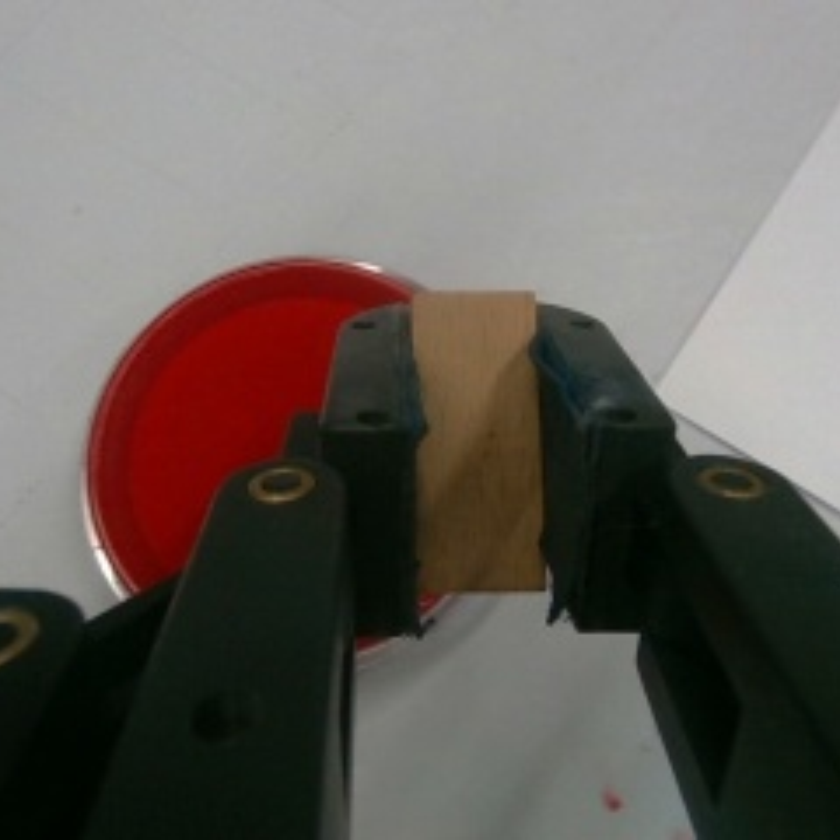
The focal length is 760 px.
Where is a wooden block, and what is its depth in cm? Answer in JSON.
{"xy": [470, 323], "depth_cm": 10.0}
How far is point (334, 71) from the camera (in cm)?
18.0
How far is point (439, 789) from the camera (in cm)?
13.3
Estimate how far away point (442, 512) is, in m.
0.10
